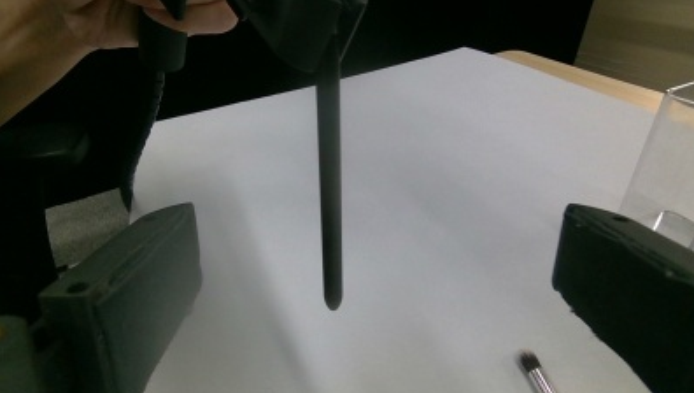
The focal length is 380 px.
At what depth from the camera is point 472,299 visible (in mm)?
227

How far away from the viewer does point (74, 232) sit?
1.454 meters

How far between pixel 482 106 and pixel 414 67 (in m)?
0.163

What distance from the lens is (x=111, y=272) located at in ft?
0.201

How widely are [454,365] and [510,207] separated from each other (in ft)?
0.456

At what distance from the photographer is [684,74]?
4.066 feet

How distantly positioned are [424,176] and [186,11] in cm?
22.5

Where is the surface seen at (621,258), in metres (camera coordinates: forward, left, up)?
(0.071, -0.051, -0.011)

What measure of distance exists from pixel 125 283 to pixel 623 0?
5.758 feet

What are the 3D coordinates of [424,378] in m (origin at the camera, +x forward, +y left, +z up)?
(0.192, -0.039, -0.091)

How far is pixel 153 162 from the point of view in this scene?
1.339ft

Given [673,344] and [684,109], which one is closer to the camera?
[673,344]

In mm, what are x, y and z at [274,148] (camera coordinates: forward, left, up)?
(403, 77, 51)

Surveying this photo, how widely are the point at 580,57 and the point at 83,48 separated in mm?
1777

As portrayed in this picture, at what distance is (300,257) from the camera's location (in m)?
0.269

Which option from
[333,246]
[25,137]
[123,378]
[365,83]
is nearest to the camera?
[123,378]

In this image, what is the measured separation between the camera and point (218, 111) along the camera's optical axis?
0.503 metres

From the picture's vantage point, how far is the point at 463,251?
25.8cm

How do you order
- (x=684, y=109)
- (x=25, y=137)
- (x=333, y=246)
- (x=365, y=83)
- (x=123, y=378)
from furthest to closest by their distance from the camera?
(x=365, y=83) > (x=25, y=137) > (x=684, y=109) > (x=333, y=246) > (x=123, y=378)

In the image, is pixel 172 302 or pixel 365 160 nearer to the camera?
pixel 172 302

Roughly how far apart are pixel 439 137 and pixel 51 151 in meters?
0.359

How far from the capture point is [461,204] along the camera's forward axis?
0.298 m

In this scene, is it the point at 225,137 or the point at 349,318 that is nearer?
the point at 349,318
